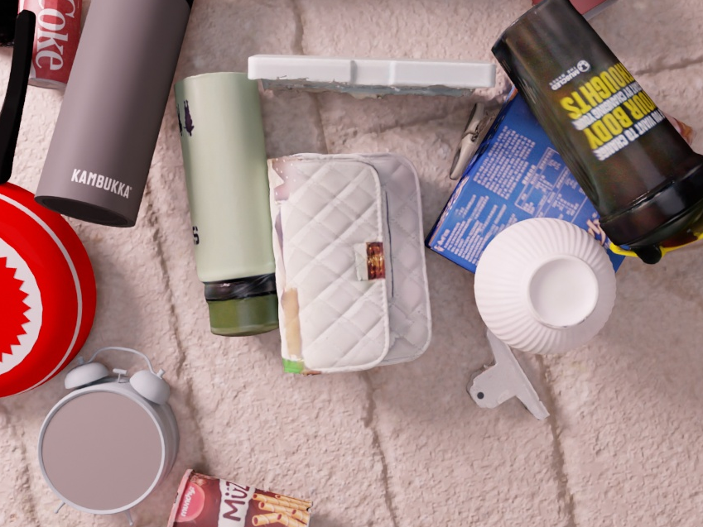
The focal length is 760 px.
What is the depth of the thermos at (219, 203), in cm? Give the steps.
Opposite edges: (214, 73), (246, 336)
Physical size across the line of sight ≈ 24.0 cm
Size in the image = √((246 - 214)² + (336 - 73)²) = 265 px
Depth = focal length × physical size / size in the image = 760 × 24.0 / 265 = 68.8 cm
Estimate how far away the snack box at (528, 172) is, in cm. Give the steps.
Opposite edges: (425, 242), (609, 242)
Physical size across the line of sight ≈ 16.7 cm
Size in the image = 609 - 425 = 184 px
Depth = focal length × physical size / size in the image = 760 × 16.7 / 184 = 69.0 cm
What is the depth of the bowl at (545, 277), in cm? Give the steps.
Opposite edges: (473, 286), (615, 285)
Physical size across the line of sight ≈ 11.7 cm
Size in the image = √((615 - 473)² + (286 - 285)²) = 142 px
Depth = focal length × physical size / size in the image = 760 × 11.7 / 142 = 62.6 cm
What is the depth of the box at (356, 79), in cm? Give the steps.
Opposite edges: (247, 72), (495, 83)
Physical size across the line of sight ≈ 21.4 cm
Size in the image = √((495 - 247)² + (83 - 72)²) = 248 px
Depth = focal length × physical size / size in the image = 760 × 21.4 / 248 = 65.6 cm
